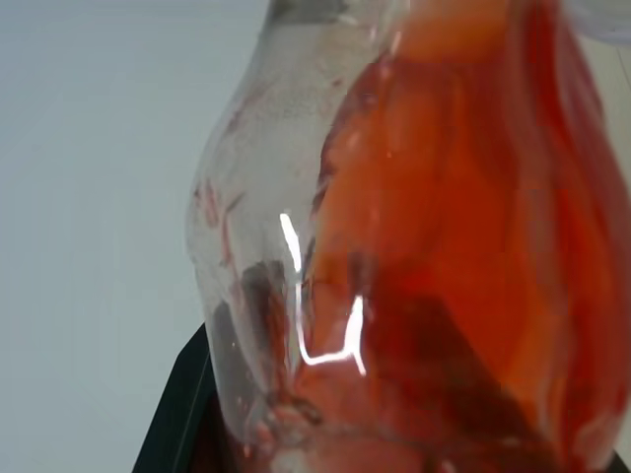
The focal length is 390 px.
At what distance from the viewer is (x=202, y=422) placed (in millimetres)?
61

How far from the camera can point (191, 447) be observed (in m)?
0.065

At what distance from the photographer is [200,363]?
66mm

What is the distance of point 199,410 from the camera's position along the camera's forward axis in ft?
0.210
